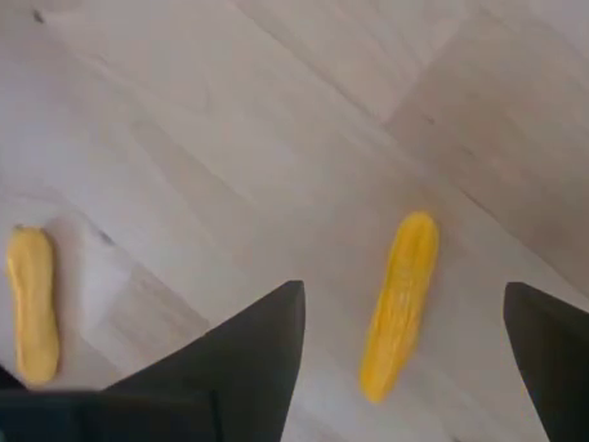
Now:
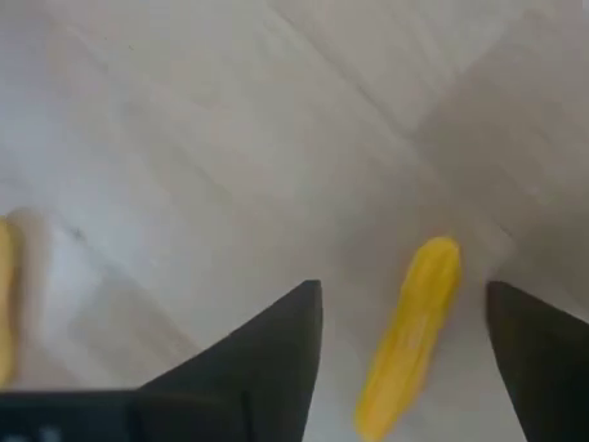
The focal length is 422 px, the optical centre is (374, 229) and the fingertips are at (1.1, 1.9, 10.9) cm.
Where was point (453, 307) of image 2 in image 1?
[437, 272]
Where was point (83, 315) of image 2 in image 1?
[116, 309]
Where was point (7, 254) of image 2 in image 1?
[46, 260]
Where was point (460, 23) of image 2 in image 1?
[420, 24]
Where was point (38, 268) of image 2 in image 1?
[74, 271]
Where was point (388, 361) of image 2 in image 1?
[382, 323]
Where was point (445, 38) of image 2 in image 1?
[407, 37]
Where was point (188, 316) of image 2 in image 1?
[205, 302]
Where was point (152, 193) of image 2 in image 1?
[167, 196]
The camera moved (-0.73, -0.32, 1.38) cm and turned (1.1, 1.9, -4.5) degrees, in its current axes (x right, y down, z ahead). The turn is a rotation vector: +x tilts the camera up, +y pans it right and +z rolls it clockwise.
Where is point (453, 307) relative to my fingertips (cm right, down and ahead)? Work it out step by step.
Match in image 1: (437, 272)
Lens distortion: small
Without the rotation = (437, 272) rotated by (-1.1, -1.9, 4.5) degrees = (419, 284)
Shift in x = 419 - 453 = -34 px
Pixels from centre = 419 - 374 = 45 px
Depth = (focal length * move right - pixels from centre * move ahead) / shift = (422 * (-0.73) - 45 * 1.38) / (-34) = (-308.06 - 62.1) / (-34) = -370.16 / (-34) = 10.9 cm
Right of the camera = (x - centre x) * depth / focal length = (453 - 374) * 10.9 / 422 = 2.0 cm
Down from the camera = (y - centre y) * depth / focal length = (307 - 229) * 10.9 / 422 = 2.0 cm
From the fingertips = (right, down, depth) - fingertips = (2.0, 2.0, 10.9) - (1.1, 1.9, 10.9) = (0.9, 0.1, 0.0) cm
If I closed now, would that point be between the fingertips? yes
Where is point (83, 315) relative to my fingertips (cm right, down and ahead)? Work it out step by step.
Match in image 1: (116, 309)
Lens distortion: small
Without the rotation = (116, 309) rotated by (-1.1, -1.9, 4.5) degrees = (89, 298)
Shift in y = 298 - 315 = -17 px
Pixels from centre = 298 - 229 = 69 px
Depth = (focal length * move down - pixels from centre * move ahead) / shift = (422 * (-0.32) - 69 * 1.38) / (-17) = (-135.04 - 95.22) / (-17) = -230.26 / (-17) = 13.5 cm
Right of the camera ~ -9.5 cm
Down from the camera ~ 2.8 cm
From the fingertips = (right, down, depth) - fingertips = (-9.5, 2.8, 13.5) - (1.1, 1.9, 10.9) = (-10.6, 0.9, 2.6) cm
If I closed now, would that point be between the fingertips? no
